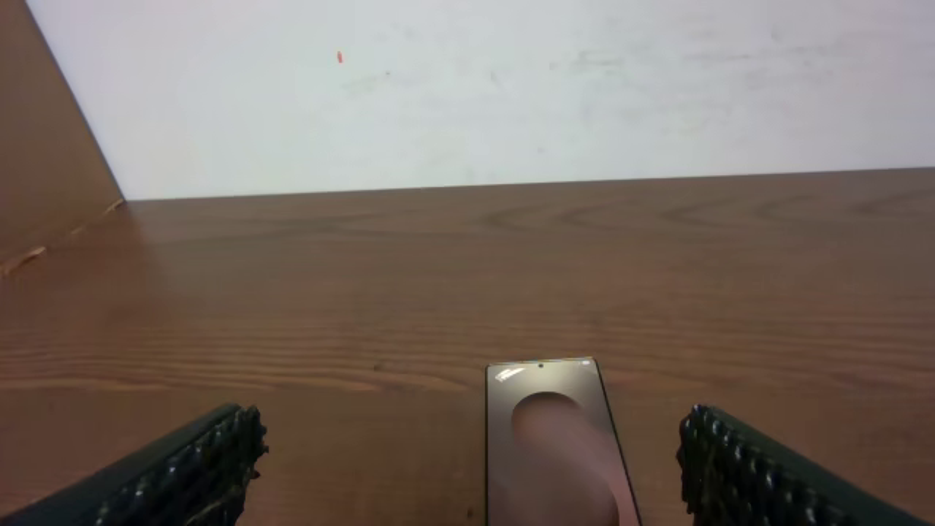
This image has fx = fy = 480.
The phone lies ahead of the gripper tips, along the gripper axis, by 5 in.
